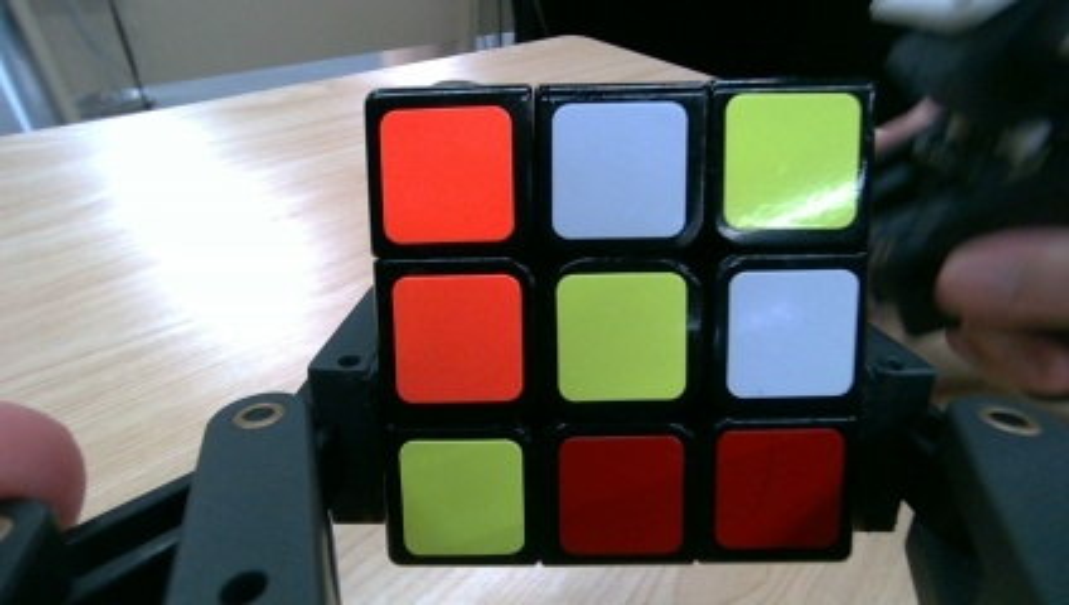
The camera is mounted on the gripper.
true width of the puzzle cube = 6.1cm.
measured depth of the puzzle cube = 6.8cm.
